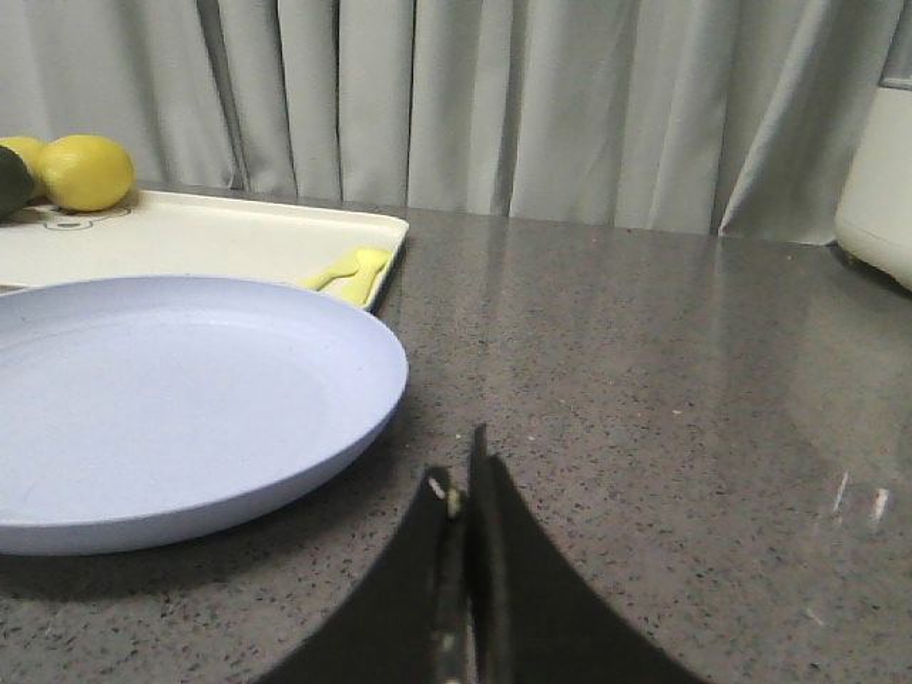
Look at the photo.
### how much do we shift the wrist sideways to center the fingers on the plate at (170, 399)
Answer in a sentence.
Lining my fingers up with the plate at (170, 399) takes a sideways move of 13.8 centimeters to the left.

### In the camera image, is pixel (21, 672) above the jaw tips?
No.

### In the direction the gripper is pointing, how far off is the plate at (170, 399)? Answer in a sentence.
Ignoring sideways offset, the plate at (170, 399) is ahead of the fingertips along the gripper's axis by 20.2 centimeters.

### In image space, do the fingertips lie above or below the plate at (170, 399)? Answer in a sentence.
In the image, the fingertips are below the plate at (170, 399).

